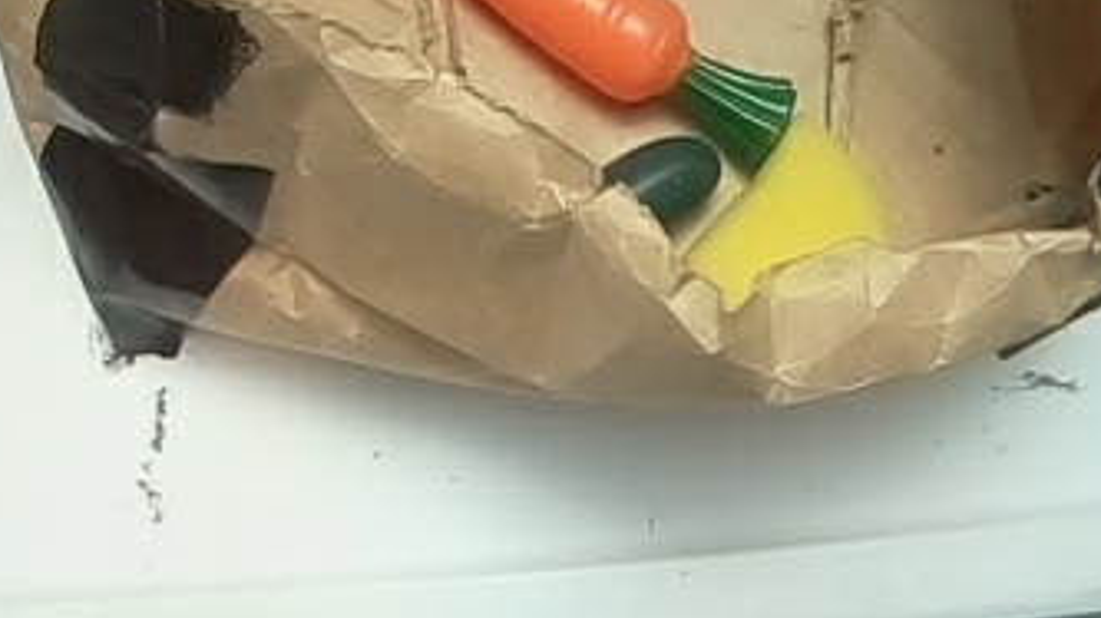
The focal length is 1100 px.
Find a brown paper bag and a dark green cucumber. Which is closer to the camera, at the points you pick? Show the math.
Brown paper bag: at (497, 279), depth ≈ 20.7 cm
Dark green cucumber: at (662, 170), depth ≈ 27.9 cm
Comparison: 20.7 < 27.9
Answer: brown paper bag
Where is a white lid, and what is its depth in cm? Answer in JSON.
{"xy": [593, 530], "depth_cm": 28.5}
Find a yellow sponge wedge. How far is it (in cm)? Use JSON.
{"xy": [791, 213], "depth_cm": 27.9}
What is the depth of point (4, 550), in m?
0.29
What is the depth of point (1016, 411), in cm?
28.4
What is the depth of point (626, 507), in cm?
28.5
